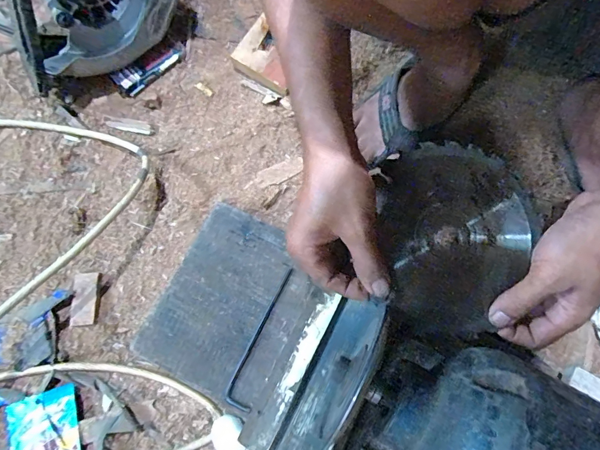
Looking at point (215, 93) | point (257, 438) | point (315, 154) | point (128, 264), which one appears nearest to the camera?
point (315, 154)

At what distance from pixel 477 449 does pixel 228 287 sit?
0.29 metres

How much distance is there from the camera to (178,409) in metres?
0.45

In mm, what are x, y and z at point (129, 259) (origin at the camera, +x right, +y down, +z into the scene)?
(-212, 44, 501)

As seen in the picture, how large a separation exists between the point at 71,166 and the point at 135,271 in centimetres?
16.8

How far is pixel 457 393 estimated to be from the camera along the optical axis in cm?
26.5

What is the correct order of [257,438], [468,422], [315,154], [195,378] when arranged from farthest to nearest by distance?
[195,378], [257,438], [315,154], [468,422]

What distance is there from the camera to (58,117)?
1.777ft

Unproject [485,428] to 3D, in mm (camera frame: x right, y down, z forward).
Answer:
(114, 125, 238)

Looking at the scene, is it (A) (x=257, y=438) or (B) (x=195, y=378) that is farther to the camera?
(B) (x=195, y=378)

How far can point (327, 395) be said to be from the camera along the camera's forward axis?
1.225 feet

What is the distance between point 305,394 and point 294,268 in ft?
0.43

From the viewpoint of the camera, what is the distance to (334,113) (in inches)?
12.09

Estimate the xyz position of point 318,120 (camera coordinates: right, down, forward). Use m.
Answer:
(0.015, -0.081, 0.306)

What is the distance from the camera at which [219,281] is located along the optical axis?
455 mm

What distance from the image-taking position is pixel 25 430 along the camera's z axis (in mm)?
448

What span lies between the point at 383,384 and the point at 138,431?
285 mm

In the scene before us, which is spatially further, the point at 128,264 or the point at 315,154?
the point at 128,264

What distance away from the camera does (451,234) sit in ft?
1.12

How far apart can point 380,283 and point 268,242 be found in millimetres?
172

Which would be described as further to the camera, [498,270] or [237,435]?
[237,435]

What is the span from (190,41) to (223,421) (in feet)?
1.65

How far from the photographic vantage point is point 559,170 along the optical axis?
0.49 meters
